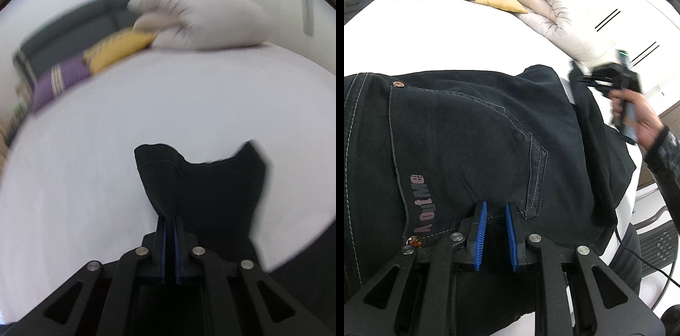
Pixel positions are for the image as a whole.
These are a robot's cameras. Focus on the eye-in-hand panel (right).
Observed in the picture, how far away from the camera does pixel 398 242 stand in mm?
72

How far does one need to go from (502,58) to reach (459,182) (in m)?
0.273

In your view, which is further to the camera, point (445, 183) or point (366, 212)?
point (445, 183)

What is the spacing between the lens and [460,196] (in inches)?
4.23

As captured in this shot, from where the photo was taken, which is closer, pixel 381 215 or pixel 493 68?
pixel 381 215

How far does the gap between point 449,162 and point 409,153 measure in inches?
1.16

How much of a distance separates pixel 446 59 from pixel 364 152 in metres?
0.184

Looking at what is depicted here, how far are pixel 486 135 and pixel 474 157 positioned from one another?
22mm

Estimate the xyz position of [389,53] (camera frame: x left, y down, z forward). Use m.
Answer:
(0.164, -0.161, 0.127)

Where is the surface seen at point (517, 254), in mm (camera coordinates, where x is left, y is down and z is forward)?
(-3, 41, 68)

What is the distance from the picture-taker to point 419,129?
0.317 ft

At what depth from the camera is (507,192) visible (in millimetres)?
133

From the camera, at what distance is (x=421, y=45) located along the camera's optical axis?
0.165 m

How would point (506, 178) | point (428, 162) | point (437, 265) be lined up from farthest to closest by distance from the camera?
point (506, 178)
point (428, 162)
point (437, 265)

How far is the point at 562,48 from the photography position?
747mm

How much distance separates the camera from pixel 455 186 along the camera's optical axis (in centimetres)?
10.7

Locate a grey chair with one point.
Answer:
[660,242]

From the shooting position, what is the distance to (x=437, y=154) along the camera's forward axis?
4.02 inches
